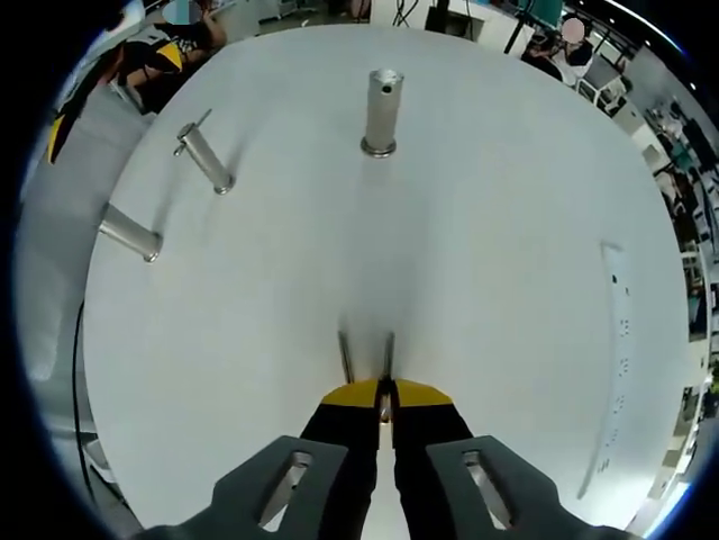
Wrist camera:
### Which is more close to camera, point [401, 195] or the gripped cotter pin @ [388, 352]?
The gripped cotter pin @ [388, 352]

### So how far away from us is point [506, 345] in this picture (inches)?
5 in

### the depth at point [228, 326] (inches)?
5 in

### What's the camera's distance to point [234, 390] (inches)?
4 in

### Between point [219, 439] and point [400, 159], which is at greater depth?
Point [400, 159]

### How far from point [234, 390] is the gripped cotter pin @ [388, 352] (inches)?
4 in

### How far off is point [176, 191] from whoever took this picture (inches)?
6 in

